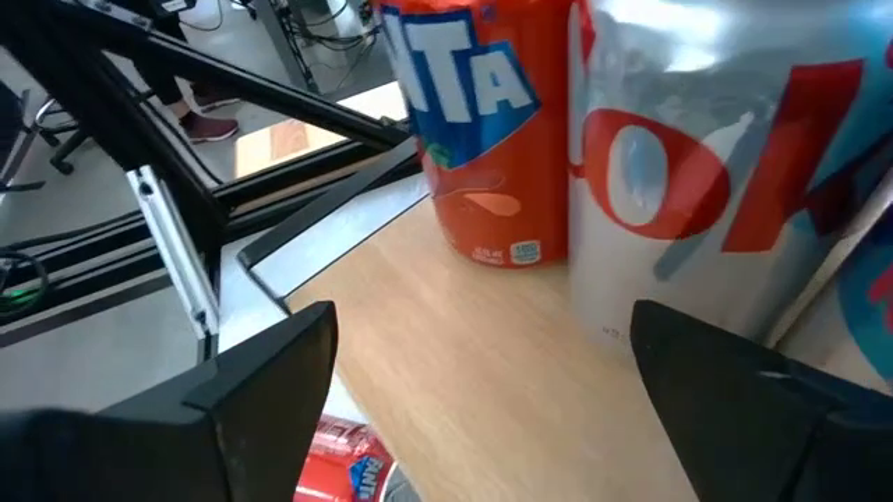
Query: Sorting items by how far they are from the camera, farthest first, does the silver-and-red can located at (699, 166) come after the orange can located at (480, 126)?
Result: yes
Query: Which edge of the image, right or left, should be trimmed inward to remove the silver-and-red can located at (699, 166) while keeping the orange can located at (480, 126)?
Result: right
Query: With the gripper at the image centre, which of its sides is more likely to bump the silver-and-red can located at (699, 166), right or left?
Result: right
